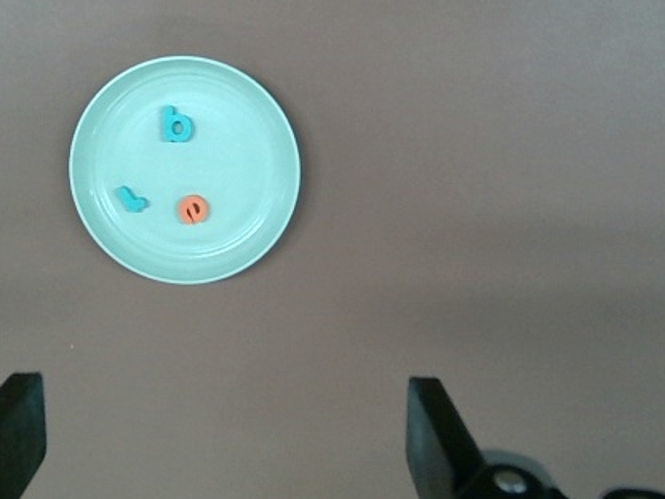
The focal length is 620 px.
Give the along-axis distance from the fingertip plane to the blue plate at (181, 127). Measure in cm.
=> Around 38.9 cm to go.
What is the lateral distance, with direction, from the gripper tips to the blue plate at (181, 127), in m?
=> Something like 0.065 m to the left.
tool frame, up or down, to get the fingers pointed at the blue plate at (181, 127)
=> It's up in the gripper's frame.
